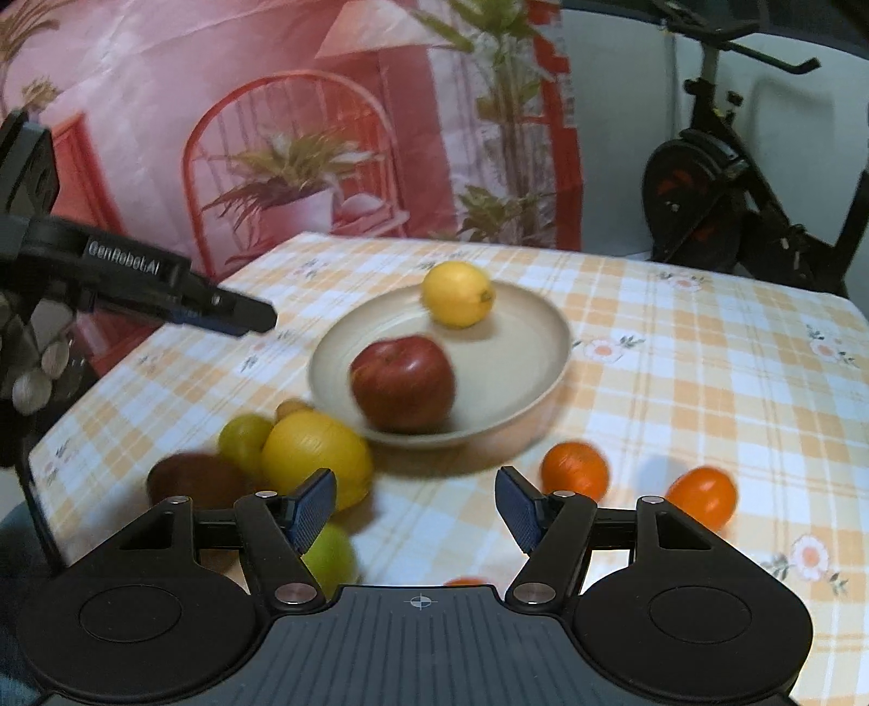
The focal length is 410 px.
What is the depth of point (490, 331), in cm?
32.9
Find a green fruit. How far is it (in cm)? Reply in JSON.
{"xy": [243, 437], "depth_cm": 22.9}
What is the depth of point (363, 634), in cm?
4.9
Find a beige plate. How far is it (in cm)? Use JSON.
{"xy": [511, 359], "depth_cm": 29.9}
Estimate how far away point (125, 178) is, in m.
0.511
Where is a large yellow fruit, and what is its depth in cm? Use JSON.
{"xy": [306, 442], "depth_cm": 20.5}
